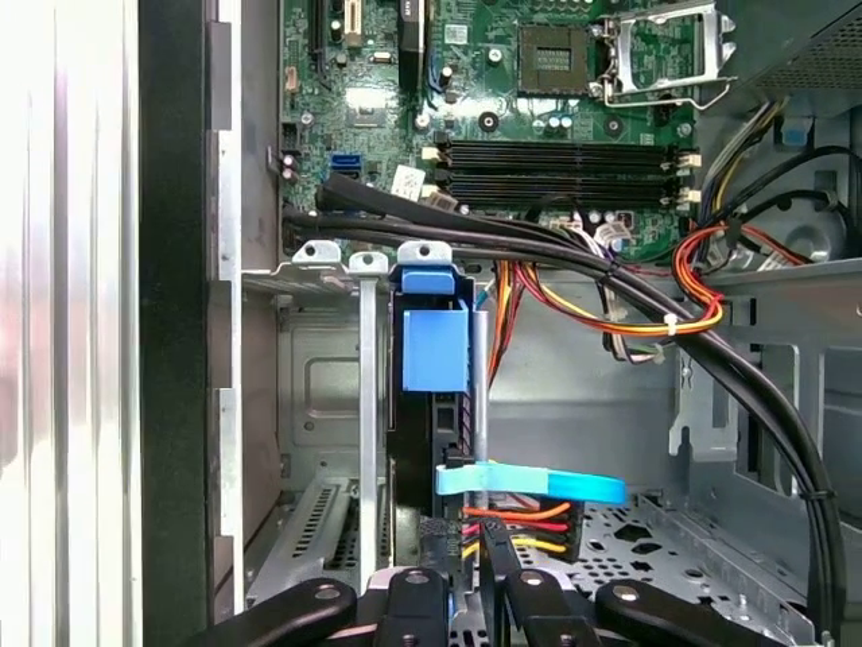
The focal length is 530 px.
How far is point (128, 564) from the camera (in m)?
0.324
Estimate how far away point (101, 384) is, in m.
0.318
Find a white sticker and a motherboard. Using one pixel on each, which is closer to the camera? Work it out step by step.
White sticker: at (408, 181), depth ~ 24.3 cm
Motherboard: at (465, 107), depth ~ 31.0 cm
Comparison: 24.3 < 31.0
Answer: white sticker
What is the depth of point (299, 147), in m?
0.302
